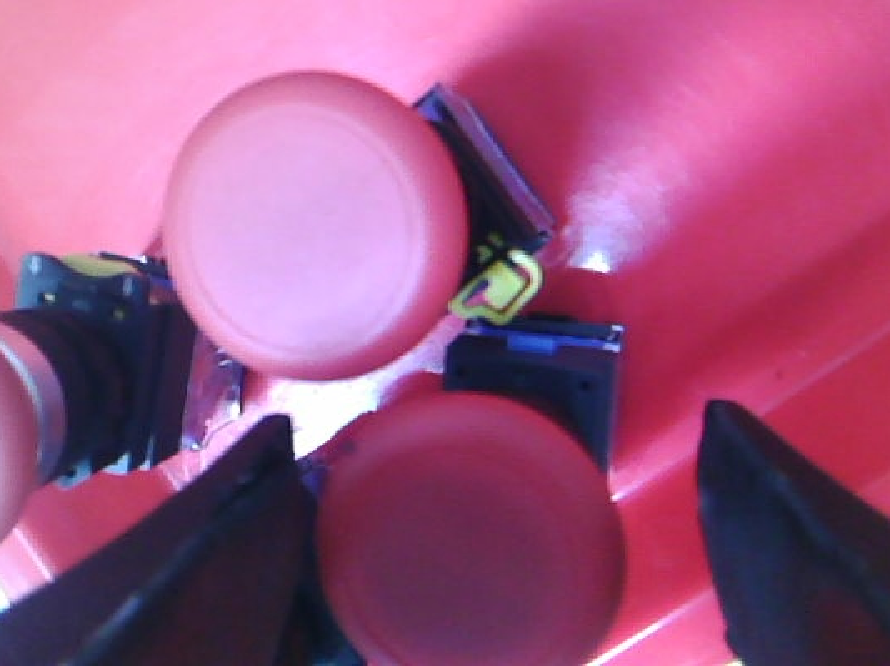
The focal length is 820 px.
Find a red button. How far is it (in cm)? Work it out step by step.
Pixel: (319, 217)
Edges: (315, 74), (315, 378)
Size in pixels = 378 − 74 = 304 px
Actual size ≈ 3.7 cm
Depth = focal length × actual size ÷ size in pixels = 820 × 3.7 ÷ 304 = 10.0 cm
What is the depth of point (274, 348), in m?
0.100
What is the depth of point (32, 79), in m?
0.188
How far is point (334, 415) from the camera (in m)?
0.182
